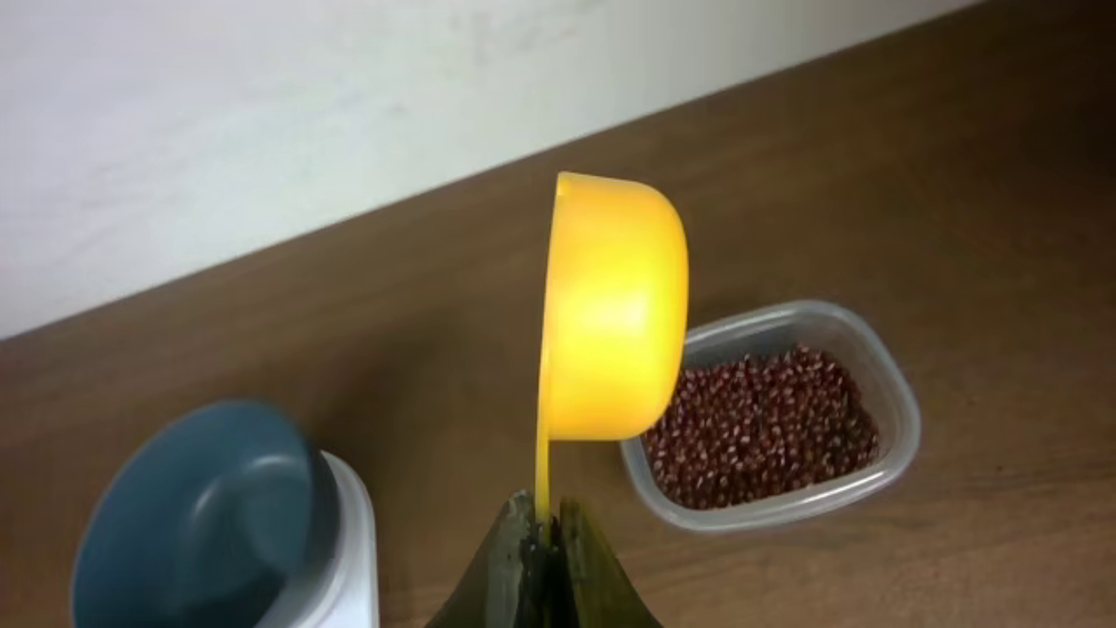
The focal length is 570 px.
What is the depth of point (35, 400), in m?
0.600
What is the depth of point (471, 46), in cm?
48.3
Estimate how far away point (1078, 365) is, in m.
0.361
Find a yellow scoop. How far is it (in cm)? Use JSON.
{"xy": [618, 269], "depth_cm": 9.5}
